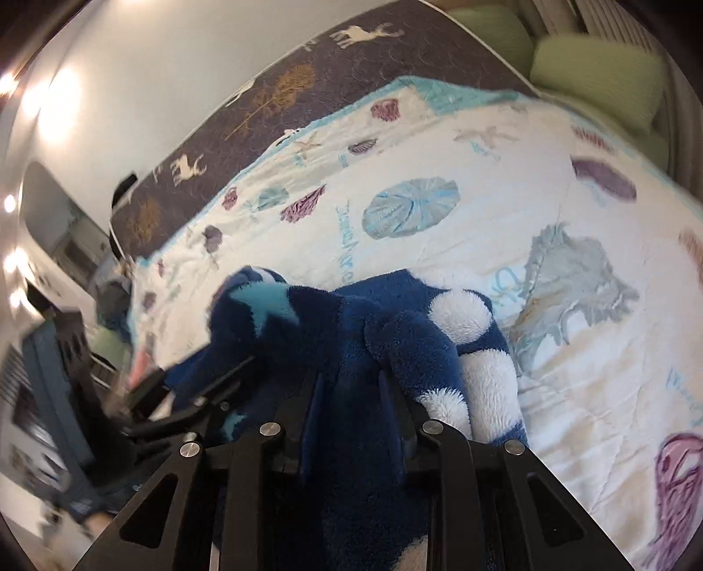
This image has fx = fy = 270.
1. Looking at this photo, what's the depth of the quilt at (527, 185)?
The quilt at (527, 185) appears at a camera distance of 8.5 inches.
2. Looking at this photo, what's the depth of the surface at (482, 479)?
The surface at (482, 479) appears at a camera distance of 2.4 inches.
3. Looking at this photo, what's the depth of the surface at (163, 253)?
The surface at (163, 253) appears at a camera distance of 38.8 inches.
